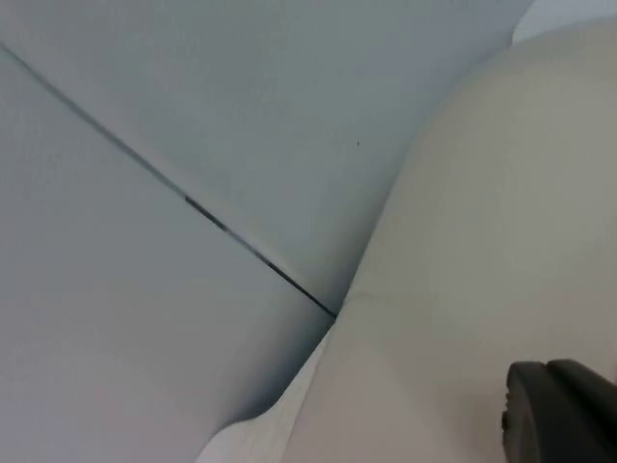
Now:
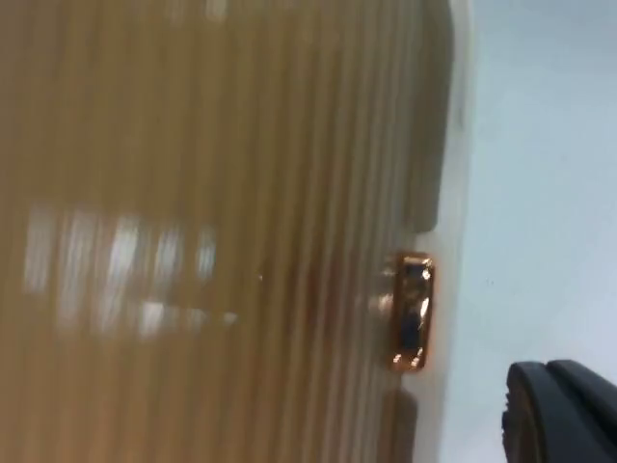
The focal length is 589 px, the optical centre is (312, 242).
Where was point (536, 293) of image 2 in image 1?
out of view
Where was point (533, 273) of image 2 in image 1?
out of view
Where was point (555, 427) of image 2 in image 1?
on the gripper
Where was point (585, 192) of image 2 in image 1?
out of view
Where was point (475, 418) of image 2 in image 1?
out of view
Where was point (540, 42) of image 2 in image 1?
out of view
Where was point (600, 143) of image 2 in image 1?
out of view
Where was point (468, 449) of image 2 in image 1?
out of view
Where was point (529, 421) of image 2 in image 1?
on the gripper
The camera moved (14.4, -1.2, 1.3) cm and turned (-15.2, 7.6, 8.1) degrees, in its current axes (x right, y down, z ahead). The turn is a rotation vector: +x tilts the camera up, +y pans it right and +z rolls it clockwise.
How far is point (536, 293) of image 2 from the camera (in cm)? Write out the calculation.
Match in image 1: out of view, so can't triangulate
Depth by eye ≈ 33.9 cm
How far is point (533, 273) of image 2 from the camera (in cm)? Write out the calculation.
Match in image 1: out of view, so can't triangulate
Depth by eye ≈ 34.1 cm
